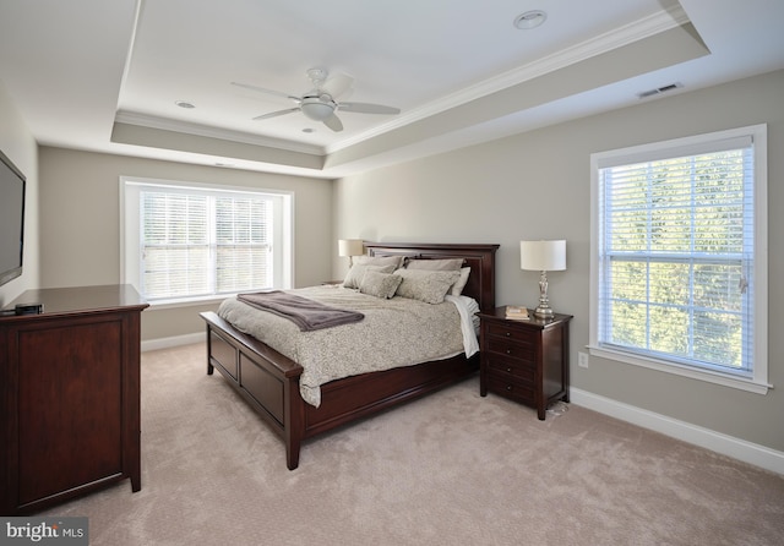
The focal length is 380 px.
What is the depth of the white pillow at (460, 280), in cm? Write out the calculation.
Opposite edges: (468, 266), (453, 296)
Real span ≈ 33.8 cm
Span in pixels = sqrt((468 - 453)^2 + (296 - 266)^2) = 34 px
Depth = focal length * real span / span in pixels = 380 * 33.8 / 34 = 377.8 cm
